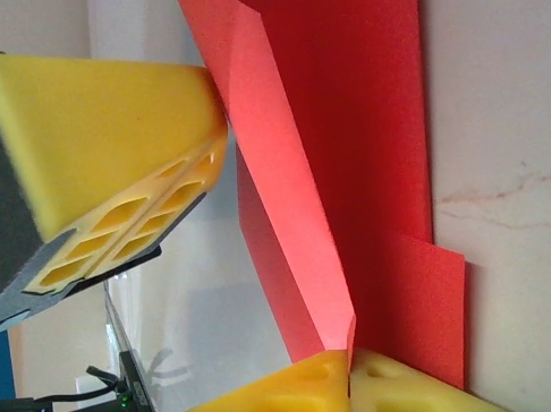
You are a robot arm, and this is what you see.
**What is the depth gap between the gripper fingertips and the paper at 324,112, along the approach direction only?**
22 millimetres.

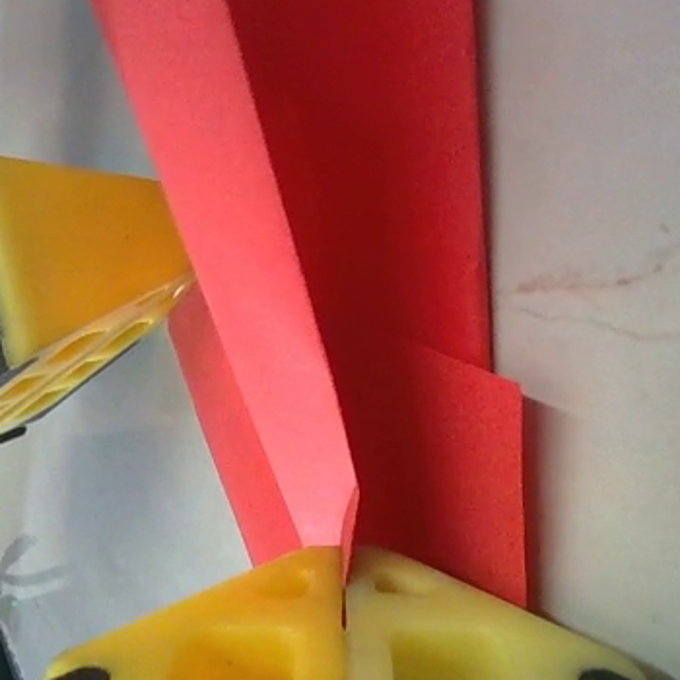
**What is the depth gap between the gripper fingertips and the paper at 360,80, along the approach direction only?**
22 millimetres.

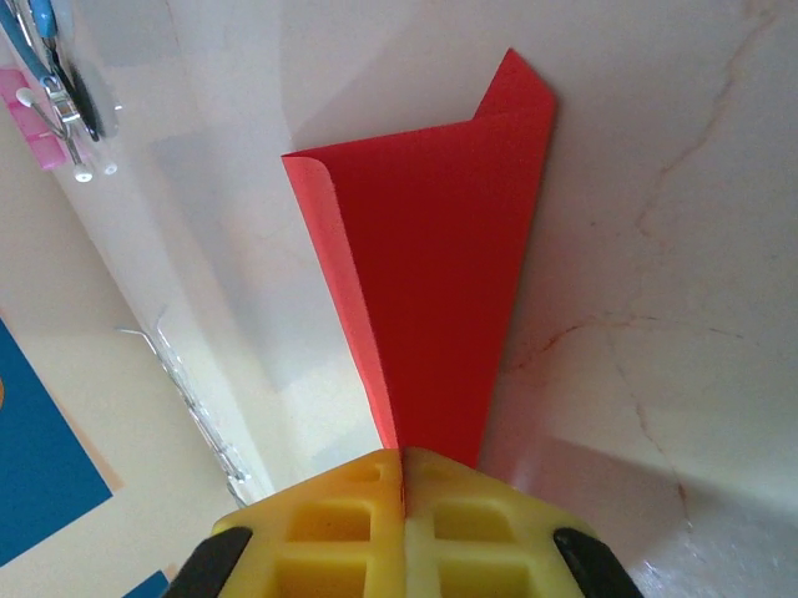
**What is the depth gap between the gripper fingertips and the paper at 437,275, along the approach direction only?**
9 millimetres.

